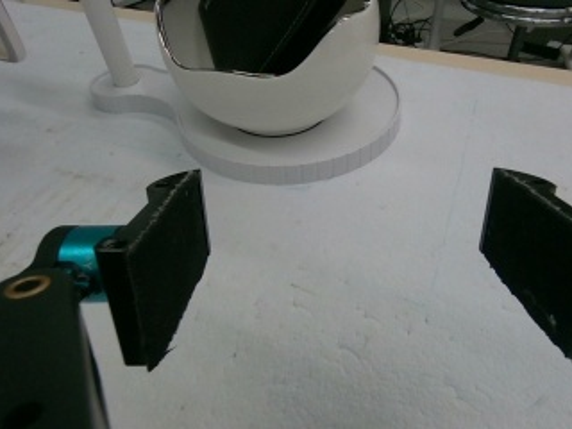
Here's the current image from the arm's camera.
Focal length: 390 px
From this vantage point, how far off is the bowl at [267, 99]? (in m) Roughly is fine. 0.21
